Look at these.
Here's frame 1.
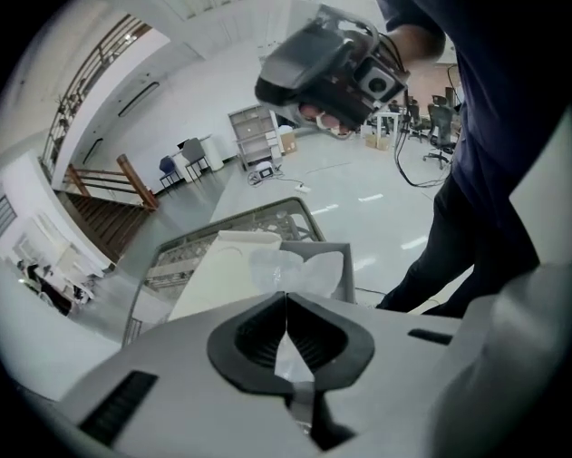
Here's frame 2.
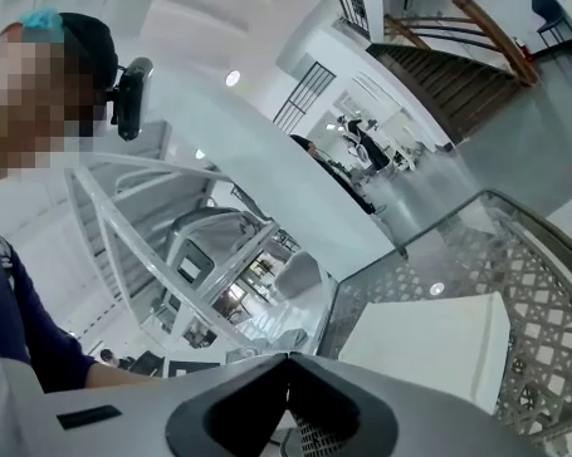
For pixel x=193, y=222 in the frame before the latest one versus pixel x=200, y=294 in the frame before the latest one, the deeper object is pixel x=193, y=222 in the frame before the latest one.
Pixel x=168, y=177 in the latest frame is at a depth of 0.66 m.
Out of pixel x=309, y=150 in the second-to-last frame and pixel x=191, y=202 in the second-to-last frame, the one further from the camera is pixel x=309, y=150 in the second-to-last frame.
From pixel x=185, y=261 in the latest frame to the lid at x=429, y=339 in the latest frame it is 0.73 m.
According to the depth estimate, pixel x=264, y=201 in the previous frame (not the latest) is 1.86 m from the camera.
